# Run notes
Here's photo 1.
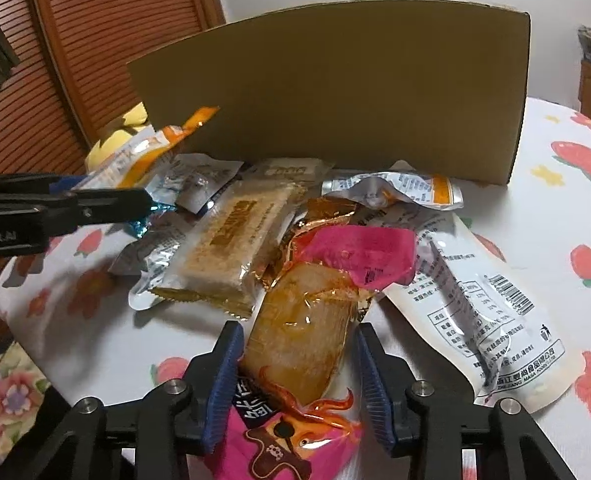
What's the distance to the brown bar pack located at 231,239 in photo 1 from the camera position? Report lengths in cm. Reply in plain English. 15.2 cm.
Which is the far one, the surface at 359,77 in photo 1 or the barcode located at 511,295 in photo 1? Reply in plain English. Probably the surface at 359,77 in photo 1.
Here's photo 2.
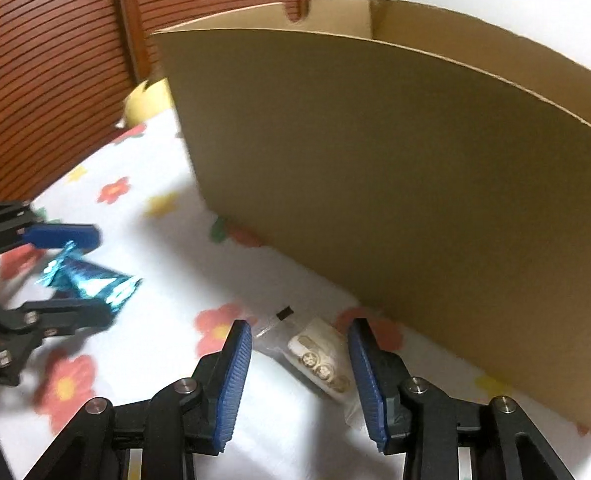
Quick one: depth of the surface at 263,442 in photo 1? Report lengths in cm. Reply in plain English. Roughly 8.1 cm from the viewpoint.
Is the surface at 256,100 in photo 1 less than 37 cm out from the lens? Yep
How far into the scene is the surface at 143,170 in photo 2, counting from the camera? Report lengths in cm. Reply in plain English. About 23.8 cm from the camera.
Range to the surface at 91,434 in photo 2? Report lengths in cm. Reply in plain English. 4.8 cm, roughly.
